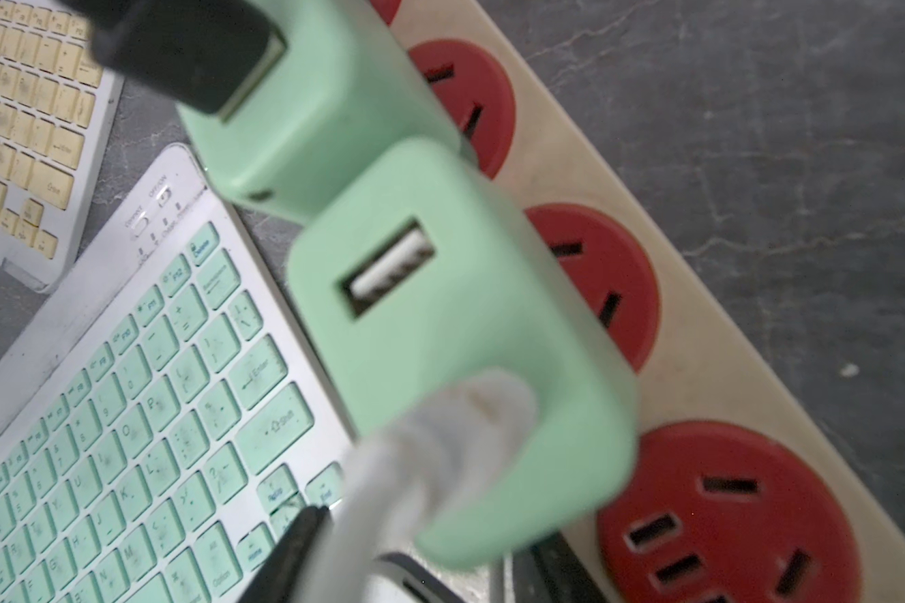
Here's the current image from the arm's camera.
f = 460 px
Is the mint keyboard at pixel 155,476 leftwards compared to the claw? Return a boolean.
True

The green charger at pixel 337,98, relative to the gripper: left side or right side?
Left

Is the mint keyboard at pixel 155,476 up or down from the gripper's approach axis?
Down

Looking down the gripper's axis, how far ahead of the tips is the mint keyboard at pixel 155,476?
51 millimetres

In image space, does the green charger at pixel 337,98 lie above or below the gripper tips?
Above

